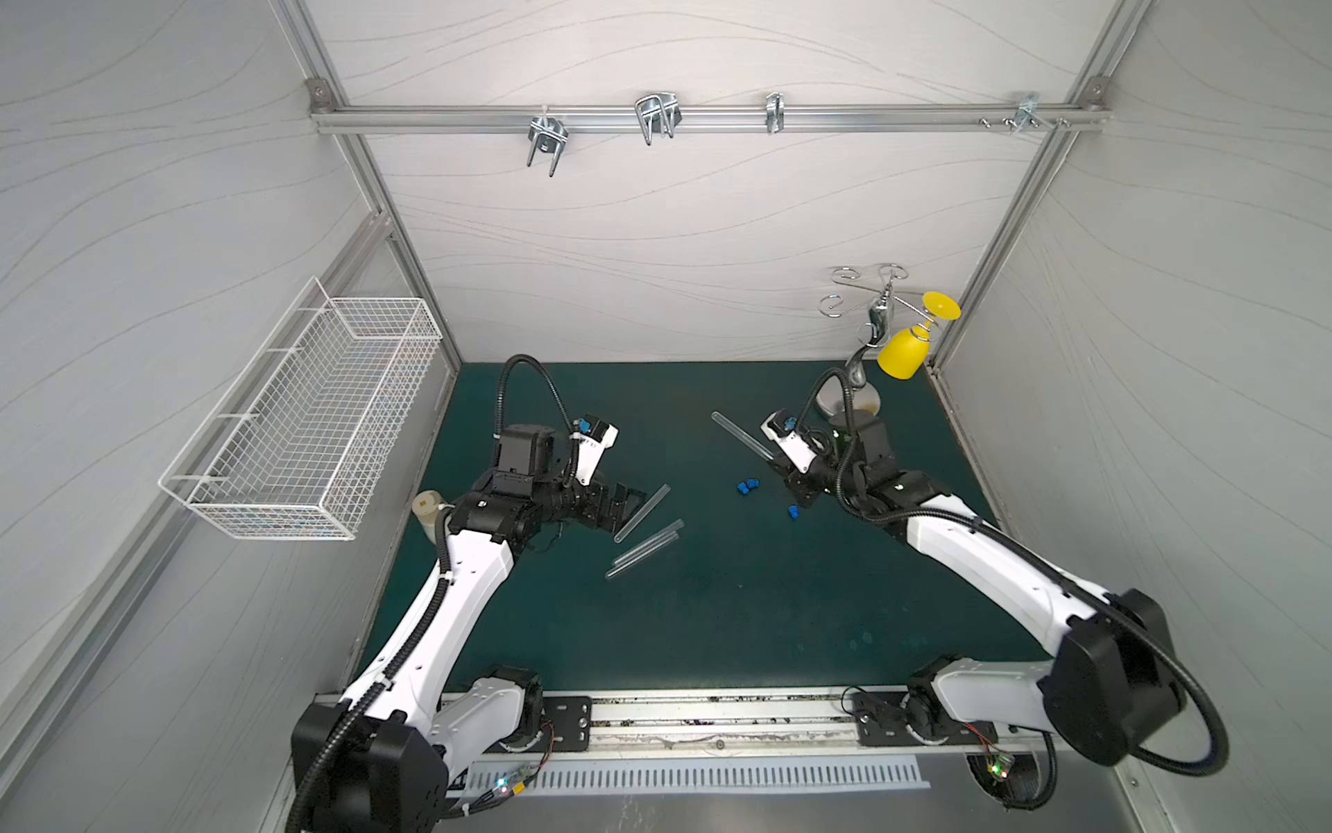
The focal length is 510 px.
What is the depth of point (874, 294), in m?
0.945
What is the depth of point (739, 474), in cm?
83.6
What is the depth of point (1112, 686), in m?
0.411
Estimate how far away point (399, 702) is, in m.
0.401
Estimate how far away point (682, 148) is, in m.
0.879
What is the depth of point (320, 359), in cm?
75.2
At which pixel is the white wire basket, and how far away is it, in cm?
(319, 411), 72.7 cm
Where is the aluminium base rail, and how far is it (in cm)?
(626, 725), 76.0 cm
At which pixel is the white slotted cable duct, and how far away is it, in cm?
(731, 775), 71.4 cm
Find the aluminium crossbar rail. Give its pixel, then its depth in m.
(967, 117), 0.830 m
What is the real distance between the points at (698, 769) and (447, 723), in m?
0.384
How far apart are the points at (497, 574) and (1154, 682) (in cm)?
60.3
